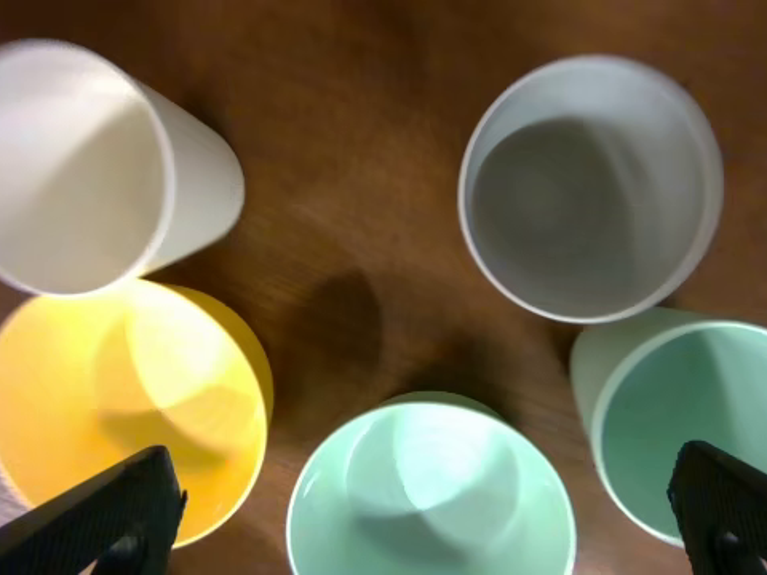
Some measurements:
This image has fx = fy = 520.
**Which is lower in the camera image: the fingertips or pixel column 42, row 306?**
the fingertips

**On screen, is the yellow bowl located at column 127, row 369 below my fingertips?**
no

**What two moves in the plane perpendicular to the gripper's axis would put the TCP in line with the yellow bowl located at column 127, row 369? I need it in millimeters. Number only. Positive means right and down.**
(-150, 76)

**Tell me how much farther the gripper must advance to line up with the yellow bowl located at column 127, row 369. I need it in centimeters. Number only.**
14.1

